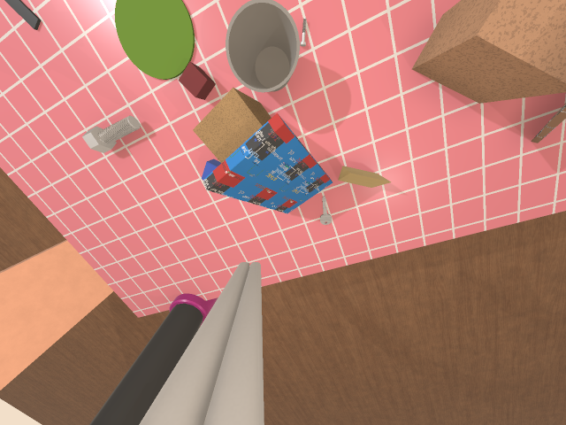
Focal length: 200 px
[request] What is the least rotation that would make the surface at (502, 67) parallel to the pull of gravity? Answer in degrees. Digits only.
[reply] 0
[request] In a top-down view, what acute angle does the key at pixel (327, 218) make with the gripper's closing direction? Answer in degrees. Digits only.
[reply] 82
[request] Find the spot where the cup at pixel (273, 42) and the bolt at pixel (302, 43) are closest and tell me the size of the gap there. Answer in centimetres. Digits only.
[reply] 1.6
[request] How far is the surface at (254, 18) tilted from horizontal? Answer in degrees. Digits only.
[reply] 81
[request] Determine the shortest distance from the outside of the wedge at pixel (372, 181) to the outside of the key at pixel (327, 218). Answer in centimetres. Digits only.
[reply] 3.2
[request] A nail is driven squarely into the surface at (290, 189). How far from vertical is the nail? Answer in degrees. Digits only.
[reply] 53
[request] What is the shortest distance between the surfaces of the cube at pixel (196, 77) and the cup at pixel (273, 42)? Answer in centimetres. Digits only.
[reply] 5.2
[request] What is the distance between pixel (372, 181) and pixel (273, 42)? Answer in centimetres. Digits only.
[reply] 21.7
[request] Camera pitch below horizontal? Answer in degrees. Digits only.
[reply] 66
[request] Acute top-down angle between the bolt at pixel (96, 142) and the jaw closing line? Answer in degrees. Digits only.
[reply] 21
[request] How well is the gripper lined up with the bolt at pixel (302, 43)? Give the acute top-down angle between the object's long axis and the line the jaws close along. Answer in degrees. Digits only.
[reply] 87
